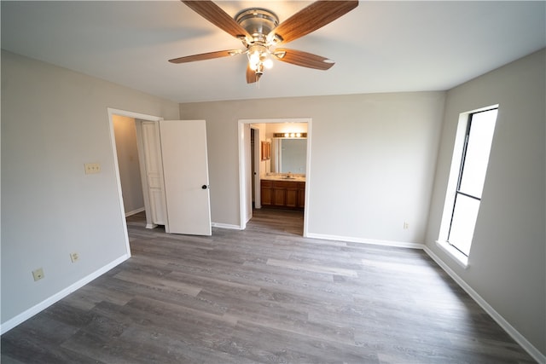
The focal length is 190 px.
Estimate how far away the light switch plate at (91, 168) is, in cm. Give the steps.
Edges: (84, 168), (100, 168)
Real size ≈ 19.4 cm
Size in pixels = 100 - 84 = 16 px
Depth = focal length * real size / size in pixels = 190 * 19.4 / 16 = 230.4 cm
